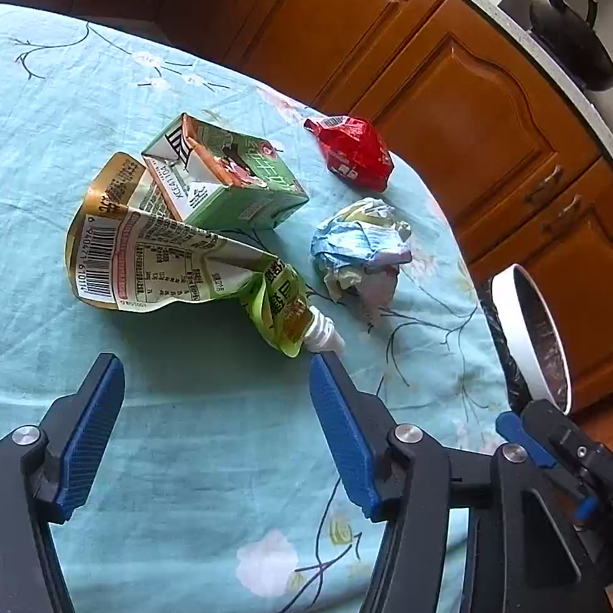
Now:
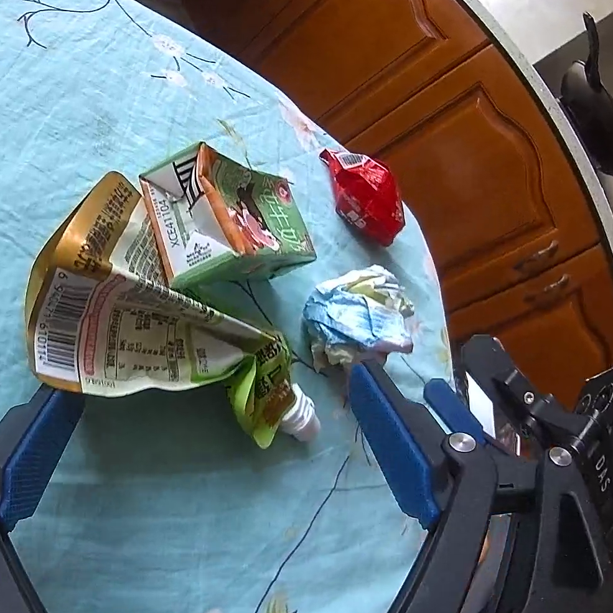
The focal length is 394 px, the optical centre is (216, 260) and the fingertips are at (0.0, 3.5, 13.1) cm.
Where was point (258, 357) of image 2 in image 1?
[266, 276]
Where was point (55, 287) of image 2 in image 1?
[86, 231]
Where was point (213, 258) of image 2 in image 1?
[209, 196]
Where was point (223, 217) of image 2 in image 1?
[211, 163]
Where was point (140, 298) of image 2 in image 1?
[156, 233]
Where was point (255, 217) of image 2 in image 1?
[243, 167]
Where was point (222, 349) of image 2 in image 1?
[233, 271]
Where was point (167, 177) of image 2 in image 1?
[163, 148]
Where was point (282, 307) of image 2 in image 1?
[289, 249]
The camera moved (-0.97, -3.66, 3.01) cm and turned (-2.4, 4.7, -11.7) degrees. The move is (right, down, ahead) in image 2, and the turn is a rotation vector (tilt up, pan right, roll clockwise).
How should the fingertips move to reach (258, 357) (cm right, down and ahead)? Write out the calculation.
In image 1: (266, 276)
Lens distortion: small
Without the rotation = (266, 276) rotated by (2.4, -4.7, 11.7) degrees = (231, 266)
Disparity in y = 266 - 357 = -91 px
Pixels from centre = 266 - 260 = 6 px
Depth = (focal length * move down - pixels from centre * move ahead) / disparity = (394 * (-3.66) - 6 * 3.01) / (-91) = (-1442.04 - 18.06) / (-91) = -1460.1 / (-91) = 16.0 cm
Right of the camera: about 1.8 cm
Down from the camera: about 4.1 cm
Offset = (right, down, depth) - fingertips = (1.8, 4.1, 16.0) - (0.0, 3.5, 13.1) = (1.8, 0.6, 2.9) cm
Between the fingers? no
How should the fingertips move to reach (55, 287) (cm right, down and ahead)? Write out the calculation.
In image 1: (86, 231)
Lens distortion: small
Without the rotation = (86, 231) rotated by (2.4, -4.7, 11.7) degrees = (59, 183)
Disparity in y = 183 - 287 = -104 px
Pixels from centre = 183 - 260 = -77 px
Depth = (focal length * move down - pixels from centre * move ahead) / disparity = (394 * (-3.66) - (-77) * 3.01) / (-104) = (-1442.04 - (-231.77)) / (-104) = -1210.27 / (-104) = 11.6 cm
Right of the camera: about -5.1 cm
Down from the camera: about 0.9 cm
Offset = (right, down, depth) - fingertips = (-5.1, 0.9, 11.6) - (0.0, 3.5, 13.1) = (-5.1, -2.6, -1.5) cm
Between the fingers? no
